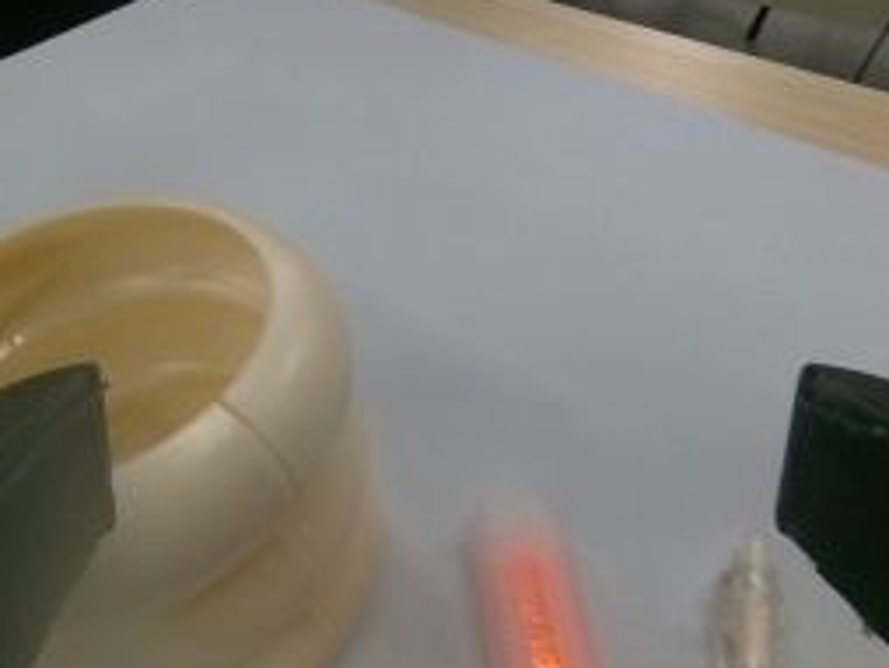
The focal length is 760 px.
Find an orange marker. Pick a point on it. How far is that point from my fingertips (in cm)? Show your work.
Where the fingertips would meet: pixel (437, 389), depth: about 11.2 cm
Orange marker: pixel (544, 638), depth: about 18.0 cm
Forward = object depth - fingertip depth = 18.0 - 11.2 = 6.8 cm
Right of the fingertips: about 3.1 cm
Down from the fingertips: about 6.3 cm
Total distance = sqrt(forward^2 + right^2 + down^2) = sqrt(6.8^2 + 3.1^2 + 6.3^2) = 9.8 cm
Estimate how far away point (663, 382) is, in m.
0.246
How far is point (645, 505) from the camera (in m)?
0.217
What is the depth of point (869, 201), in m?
0.295
